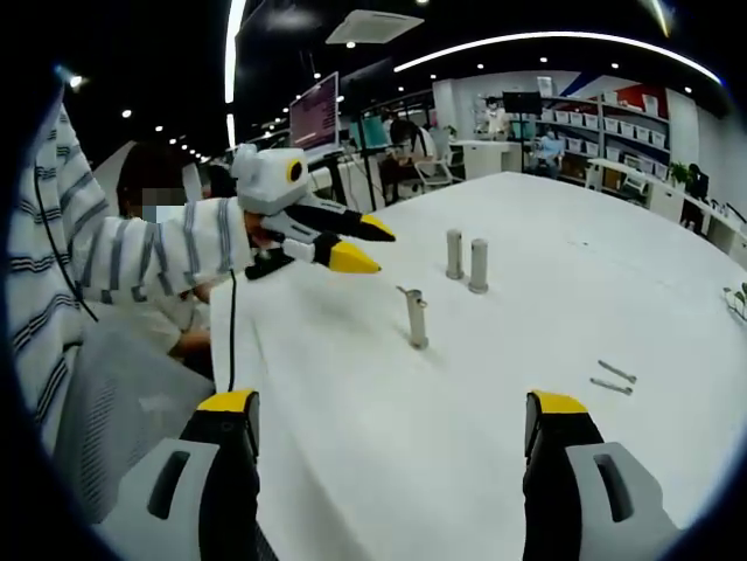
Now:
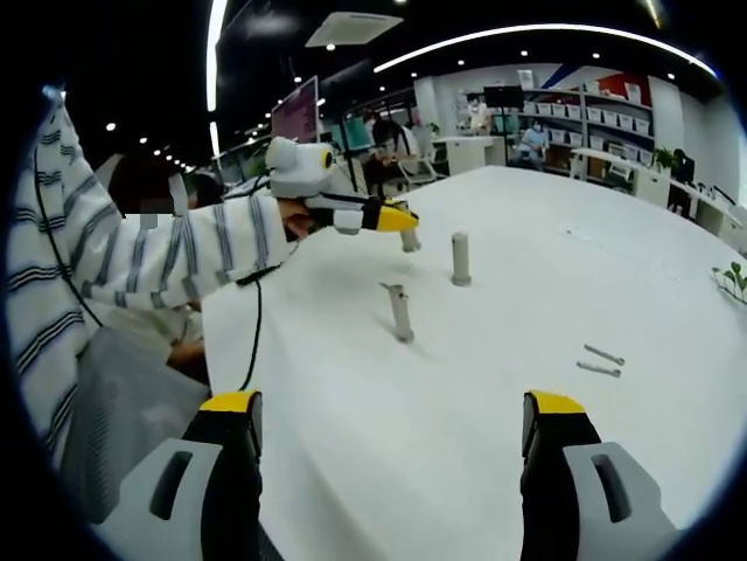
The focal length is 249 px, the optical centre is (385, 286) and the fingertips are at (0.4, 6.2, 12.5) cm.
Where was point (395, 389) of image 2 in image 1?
[405, 396]
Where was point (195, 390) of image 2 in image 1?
[198, 385]
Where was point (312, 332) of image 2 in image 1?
[324, 332]
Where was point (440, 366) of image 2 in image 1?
[453, 375]
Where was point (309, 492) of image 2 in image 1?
[307, 494]
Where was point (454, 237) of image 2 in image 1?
[474, 244]
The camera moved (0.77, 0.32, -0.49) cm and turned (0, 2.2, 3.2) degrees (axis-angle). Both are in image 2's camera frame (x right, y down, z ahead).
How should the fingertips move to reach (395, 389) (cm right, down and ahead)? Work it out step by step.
Match in image 1: (405, 396)
Lens distortion: small
With the camera's turn undone = (405, 396) rotated by (0, -2.2, -3.2) degrees = (401, 395)
Disparity in x = 401 − 395 = 6 px, too small to triangulate
Estimated depth ≈ 20.3 cm
Right of the camera ≈ 0.9 cm
Down from the camera ≈ 9.0 cm
From the fingertips = (right, down, depth) − fingertips = (0.9, 9.0, 20.3) − (0.4, 6.2, 12.5) = (0.5, 2.8, 7.8) cm
Is that point where the fingertips would close? no
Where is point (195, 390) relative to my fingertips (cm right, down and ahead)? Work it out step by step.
Match in image 1: (198, 385)
Lens distortion: too large to triangulate
Estimated depth ≈ 20.9 cm
Right of the camera ≈ -22.3 cm
Down from the camera ≈ 12.3 cm
From the fingertips = (right, down, depth) − fingertips = (-22.3, 12.3, 20.9) − (0.4, 6.2, 12.5) = (-22.7, 6.1, 8.4) cm
Is that point where the fingertips would close? no
